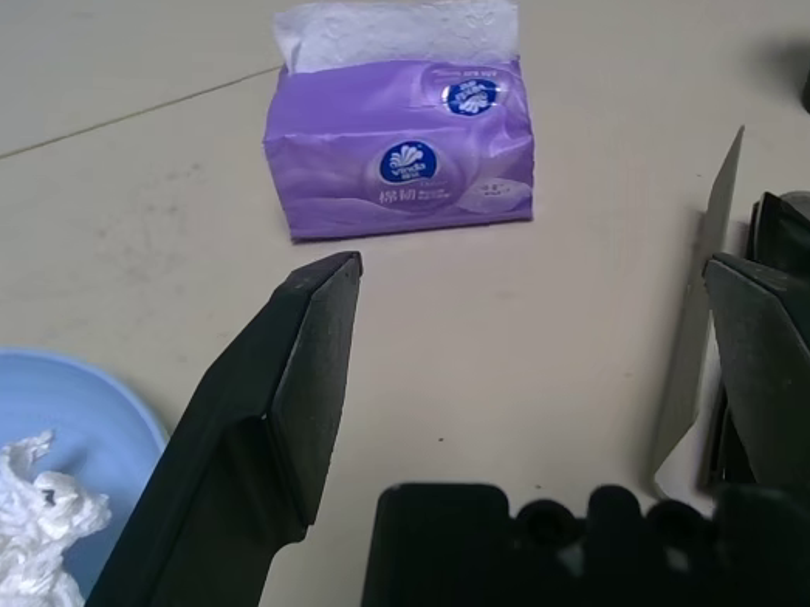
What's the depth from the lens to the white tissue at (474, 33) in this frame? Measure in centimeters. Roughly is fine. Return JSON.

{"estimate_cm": 28}

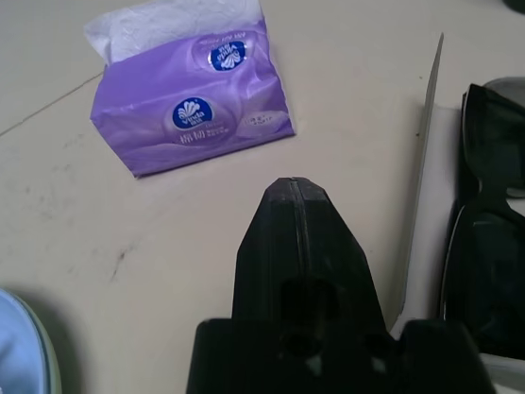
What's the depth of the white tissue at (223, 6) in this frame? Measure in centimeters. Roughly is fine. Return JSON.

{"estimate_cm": 23}

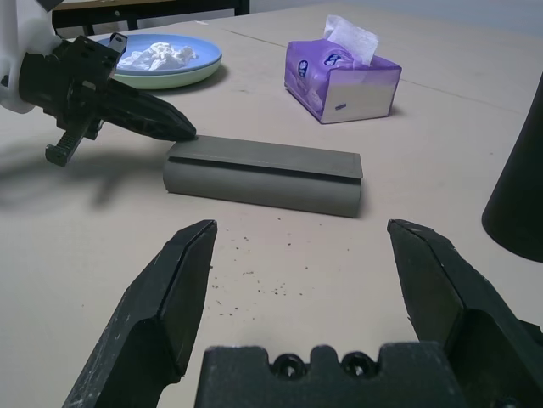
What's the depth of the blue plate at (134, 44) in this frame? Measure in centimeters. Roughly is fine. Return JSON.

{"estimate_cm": 54}

